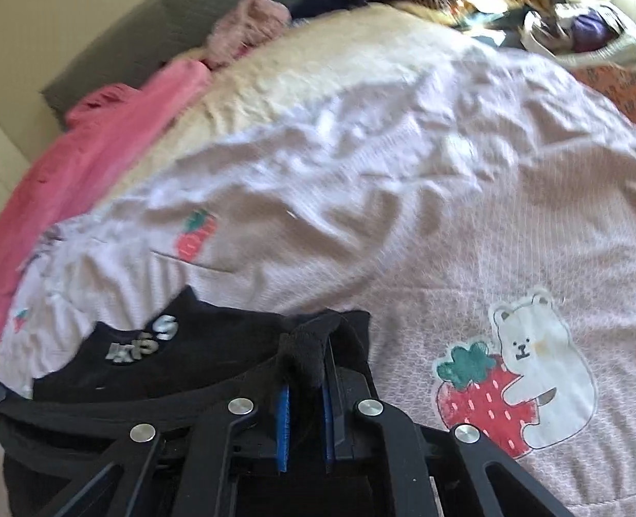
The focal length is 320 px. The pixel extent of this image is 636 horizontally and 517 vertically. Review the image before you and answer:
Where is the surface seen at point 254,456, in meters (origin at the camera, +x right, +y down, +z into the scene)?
(-0.014, 0.045, 0.061)

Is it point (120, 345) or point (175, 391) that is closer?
point (175, 391)

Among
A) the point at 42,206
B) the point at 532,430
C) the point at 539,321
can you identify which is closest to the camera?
the point at 532,430

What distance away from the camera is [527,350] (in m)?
0.141

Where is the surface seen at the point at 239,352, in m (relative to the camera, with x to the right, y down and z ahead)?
(-0.052, 0.062, 0.199)

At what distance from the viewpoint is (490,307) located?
0.162 metres

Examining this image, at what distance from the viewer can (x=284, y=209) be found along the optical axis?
0.257m

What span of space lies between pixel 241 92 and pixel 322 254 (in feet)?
2.090

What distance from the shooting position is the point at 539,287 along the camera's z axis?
0.155 m

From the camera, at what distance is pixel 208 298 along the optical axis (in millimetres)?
255

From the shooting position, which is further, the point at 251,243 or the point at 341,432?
the point at 251,243

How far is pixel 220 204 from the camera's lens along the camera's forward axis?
32.2cm

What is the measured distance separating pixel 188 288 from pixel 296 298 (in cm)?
9.6

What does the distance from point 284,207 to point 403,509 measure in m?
0.237

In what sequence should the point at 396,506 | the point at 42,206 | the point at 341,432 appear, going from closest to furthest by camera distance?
the point at 396,506 → the point at 341,432 → the point at 42,206

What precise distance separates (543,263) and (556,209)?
47mm

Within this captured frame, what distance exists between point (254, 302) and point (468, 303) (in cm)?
15.1

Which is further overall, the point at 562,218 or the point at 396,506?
the point at 562,218

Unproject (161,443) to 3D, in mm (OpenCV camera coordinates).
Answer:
(-37, 44, 59)

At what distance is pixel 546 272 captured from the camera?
0.516ft

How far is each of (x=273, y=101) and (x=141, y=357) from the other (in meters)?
0.506

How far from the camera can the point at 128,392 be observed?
20.8 cm

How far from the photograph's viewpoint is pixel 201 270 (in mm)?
278
